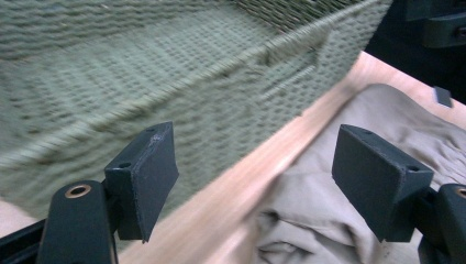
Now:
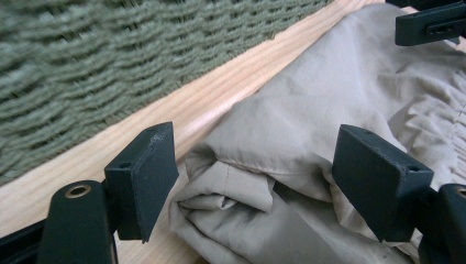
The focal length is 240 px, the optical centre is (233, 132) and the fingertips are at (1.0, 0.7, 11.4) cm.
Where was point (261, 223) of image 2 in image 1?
[313, 261]
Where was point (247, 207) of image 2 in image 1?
[302, 250]
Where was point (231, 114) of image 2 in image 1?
[284, 187]
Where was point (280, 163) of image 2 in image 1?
[321, 222]
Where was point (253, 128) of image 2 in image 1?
[301, 199]
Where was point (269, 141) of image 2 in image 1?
[312, 208]
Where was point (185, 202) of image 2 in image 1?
[263, 248]
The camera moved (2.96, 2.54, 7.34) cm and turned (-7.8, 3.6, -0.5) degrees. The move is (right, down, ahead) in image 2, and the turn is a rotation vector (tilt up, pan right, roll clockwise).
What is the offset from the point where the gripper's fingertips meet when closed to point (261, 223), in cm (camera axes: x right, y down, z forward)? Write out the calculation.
Same point in image 1: (313, 261)
Lens distortion: small
Without the rotation = (313, 261) rotated by (7.8, -3.6, 0.5) degrees = (291, 220)
Shift in x = 291 − 261 = 30 px
Pixels from centre = 291 − 233 = 58 px
Depth = (focal length × move right − pixels from centre × move ahead) ÷ shift = (240 × 2.96 − 58 × 7.34) ÷ 30 = (710.4 − 425.72) ÷ 30 = 284.68 ÷ 30 = 9.5 cm
Right of the camera = (x − centre x) × depth ÷ focal length = (261 − 233) × 9.5 ÷ 240 = 1.1 cm
Down from the camera = (y − centre y) × depth ÷ focal length = (223 − 132) × 9.5 ÷ 240 = 3.6 cm
Offset = (right, down, depth) − fingertips = (1.1, 3.6, 9.5) − (1.0, 0.7, 11.4) = (0.1, 2.9, -1.9) cm
Between the fingers? no
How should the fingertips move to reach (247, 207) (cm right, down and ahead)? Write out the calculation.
Same point in image 1: (302, 250)
Lens distortion: small
Without the rotation = (302, 250) rotated by (7.8, -3.6, 0.5) degrees = (282, 211)
Shift in x = 282 − 247 = 35 px
Pixels from centre = 282 − 233 = 49 px
Depth = (focal length × move right − pixels from centre × move ahead) ÷ shift = (240 × 2.96 − 49 × 7.34) ÷ 35 = (710.4 − 359.66) ÷ 35 = 350.74 ÷ 35 = 10.0 cm
Right of the camera = (x − centre x) × depth ÷ focal length = (247 − 233) × 10.0 ÷ 240 = 0.6 cm
Down from the camera = (y − centre y) × depth ÷ focal length = (207 − 132) × 10.0 ÷ 240 = 3.1 cm
Offset = (right, down, depth) − fingertips = (0.6, 3.1, 10.0) − (1.0, 0.7, 11.4) = (-0.4, 2.4, -1.4) cm
Between the fingers? no
